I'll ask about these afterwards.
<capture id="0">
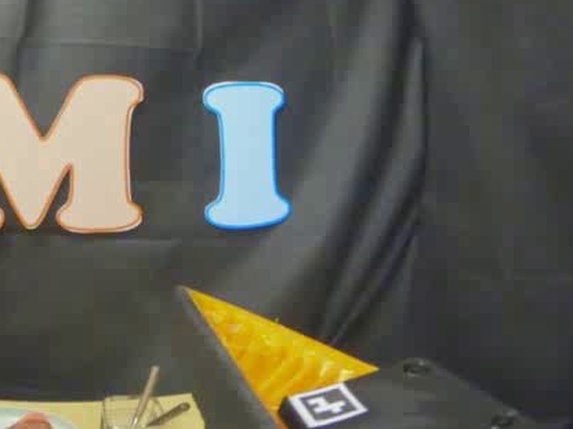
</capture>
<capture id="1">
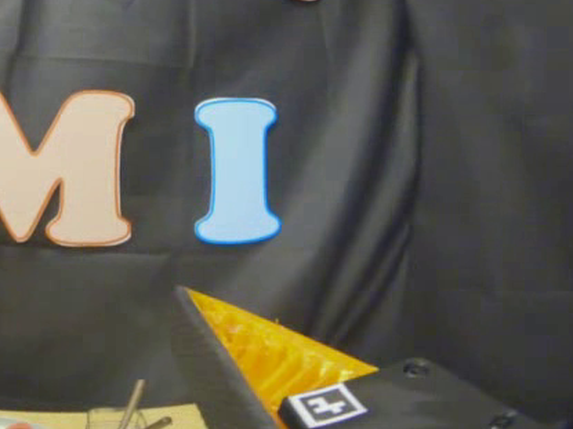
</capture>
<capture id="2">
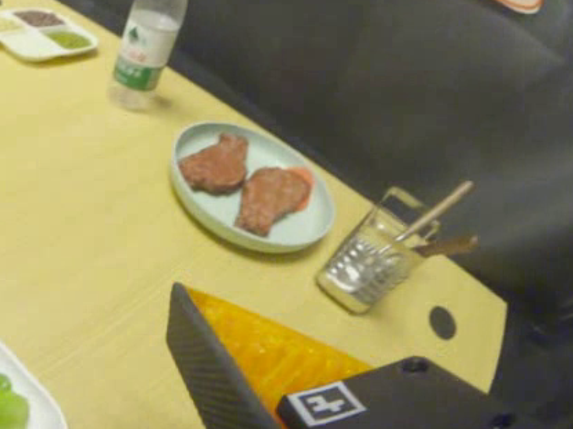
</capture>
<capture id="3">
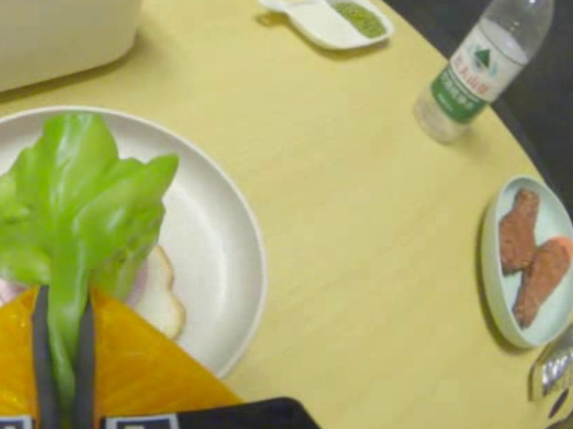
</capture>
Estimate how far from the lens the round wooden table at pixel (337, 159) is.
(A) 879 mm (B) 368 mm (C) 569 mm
(B) 368 mm
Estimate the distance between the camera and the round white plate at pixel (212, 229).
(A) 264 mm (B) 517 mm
(A) 264 mm
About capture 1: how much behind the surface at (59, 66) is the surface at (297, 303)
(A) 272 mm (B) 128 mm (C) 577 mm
(A) 272 mm
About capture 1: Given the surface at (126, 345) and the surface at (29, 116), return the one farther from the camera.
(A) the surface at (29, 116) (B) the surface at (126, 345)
(B) the surface at (126, 345)
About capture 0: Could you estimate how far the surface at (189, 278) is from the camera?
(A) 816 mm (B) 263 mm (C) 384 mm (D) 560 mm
(A) 816 mm
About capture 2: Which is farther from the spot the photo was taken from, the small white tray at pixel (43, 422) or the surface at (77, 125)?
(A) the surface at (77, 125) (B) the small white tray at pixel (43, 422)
(A) the surface at (77, 125)
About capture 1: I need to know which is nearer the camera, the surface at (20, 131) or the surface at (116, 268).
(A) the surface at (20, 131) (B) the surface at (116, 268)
(A) the surface at (20, 131)
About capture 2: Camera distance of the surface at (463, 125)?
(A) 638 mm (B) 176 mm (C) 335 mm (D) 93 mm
(A) 638 mm
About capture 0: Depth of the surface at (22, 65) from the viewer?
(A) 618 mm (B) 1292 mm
(A) 618 mm
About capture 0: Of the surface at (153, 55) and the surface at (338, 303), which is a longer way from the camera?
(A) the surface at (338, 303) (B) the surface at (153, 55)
(A) the surface at (338, 303)
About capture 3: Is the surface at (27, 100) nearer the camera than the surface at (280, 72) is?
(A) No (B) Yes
(B) Yes
